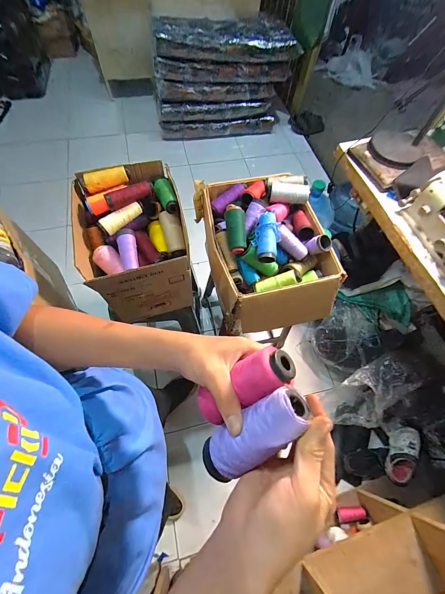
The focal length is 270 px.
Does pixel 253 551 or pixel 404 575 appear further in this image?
pixel 404 575

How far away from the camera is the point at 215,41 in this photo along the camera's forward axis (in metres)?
1.43

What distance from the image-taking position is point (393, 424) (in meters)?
1.22

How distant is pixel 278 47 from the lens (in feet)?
5.15

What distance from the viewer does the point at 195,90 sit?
68.01 inches

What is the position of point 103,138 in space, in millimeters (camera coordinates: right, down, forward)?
(-908, -1208, 1993)

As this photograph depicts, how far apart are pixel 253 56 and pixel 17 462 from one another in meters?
2.14

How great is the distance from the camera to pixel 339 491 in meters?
1.12

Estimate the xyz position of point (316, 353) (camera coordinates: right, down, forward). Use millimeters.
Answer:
(448, 265, 1288)

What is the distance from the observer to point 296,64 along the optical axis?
5.540 feet

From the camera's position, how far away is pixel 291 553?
0.640 ft

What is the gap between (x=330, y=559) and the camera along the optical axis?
759 mm

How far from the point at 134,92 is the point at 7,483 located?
2643 mm

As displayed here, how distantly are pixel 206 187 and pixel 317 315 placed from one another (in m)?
0.48

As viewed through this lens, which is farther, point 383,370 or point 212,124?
point 212,124

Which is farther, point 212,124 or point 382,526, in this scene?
point 212,124

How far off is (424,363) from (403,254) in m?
0.48

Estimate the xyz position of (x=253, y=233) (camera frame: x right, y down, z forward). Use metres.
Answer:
(0.079, -0.162, 0.667)

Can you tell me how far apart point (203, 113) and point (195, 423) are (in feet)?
6.35

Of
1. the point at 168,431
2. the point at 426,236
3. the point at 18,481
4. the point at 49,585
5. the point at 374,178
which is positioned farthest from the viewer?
the point at 168,431

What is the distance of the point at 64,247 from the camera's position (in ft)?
4.97

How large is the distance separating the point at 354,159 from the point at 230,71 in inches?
49.82

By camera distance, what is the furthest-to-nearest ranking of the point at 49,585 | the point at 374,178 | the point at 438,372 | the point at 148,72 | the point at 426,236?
the point at 148,72, the point at 438,372, the point at 374,178, the point at 426,236, the point at 49,585
